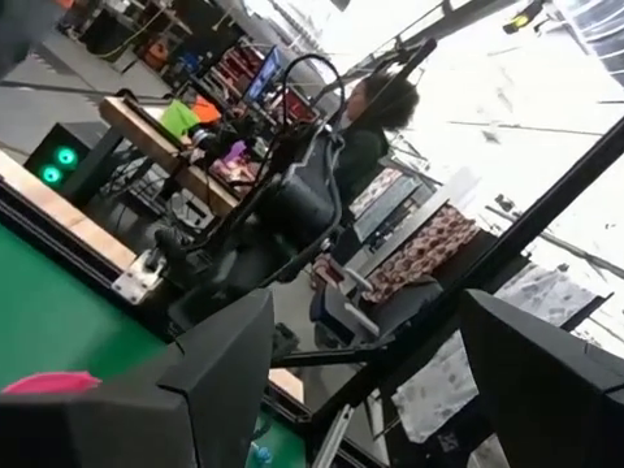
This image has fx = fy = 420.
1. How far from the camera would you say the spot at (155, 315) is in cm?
71.7
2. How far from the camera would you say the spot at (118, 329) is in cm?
65.9
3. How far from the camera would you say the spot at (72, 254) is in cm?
70.1
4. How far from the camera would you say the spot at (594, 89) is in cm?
336.6
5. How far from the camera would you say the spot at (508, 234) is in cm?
68.7
